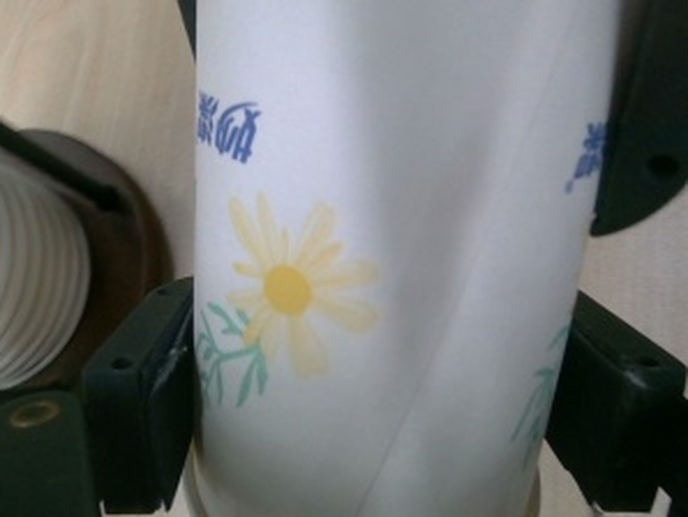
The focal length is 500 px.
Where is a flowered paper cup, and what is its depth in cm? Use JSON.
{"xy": [402, 123], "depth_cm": 4.3}
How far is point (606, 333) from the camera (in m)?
0.07
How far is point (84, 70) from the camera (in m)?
0.19
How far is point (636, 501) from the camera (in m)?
0.06
